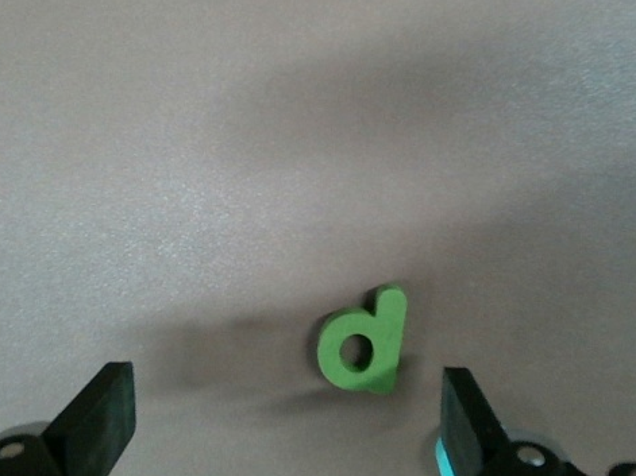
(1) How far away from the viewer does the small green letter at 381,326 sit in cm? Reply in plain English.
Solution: It's roughly 15.6 cm from the lens.
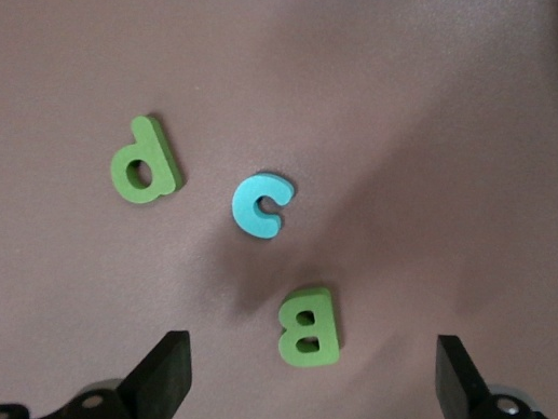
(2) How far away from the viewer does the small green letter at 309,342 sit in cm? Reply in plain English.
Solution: It's roughly 17.9 cm from the lens.
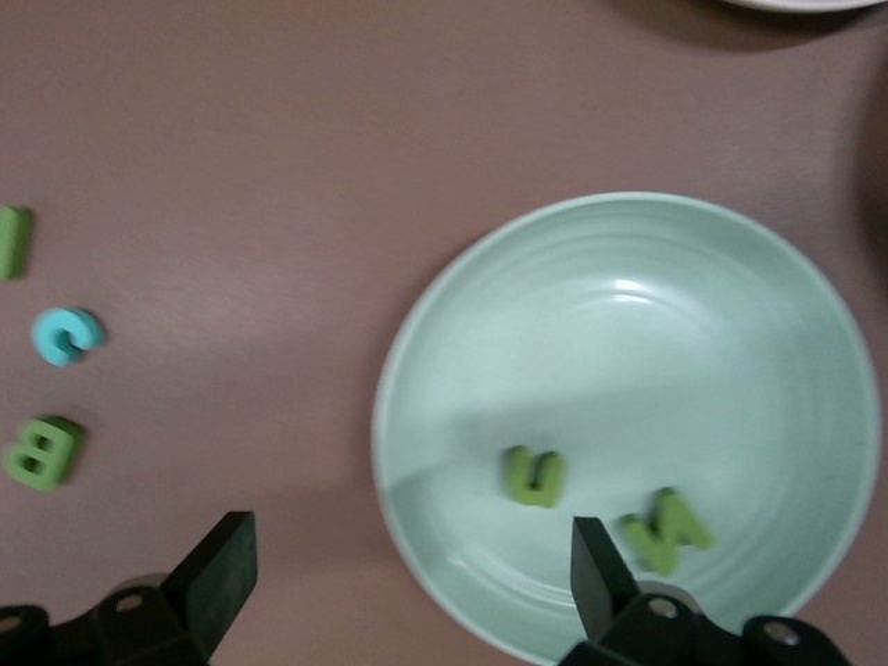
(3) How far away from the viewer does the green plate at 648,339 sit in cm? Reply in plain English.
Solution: It's roughly 22.8 cm from the lens.
